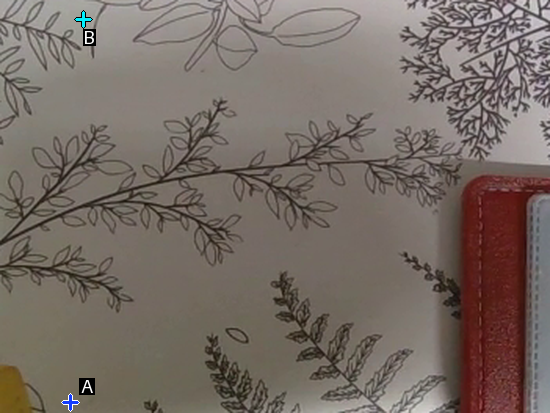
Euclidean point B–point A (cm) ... 8.0
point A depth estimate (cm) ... 13.1
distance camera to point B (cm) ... 13.2
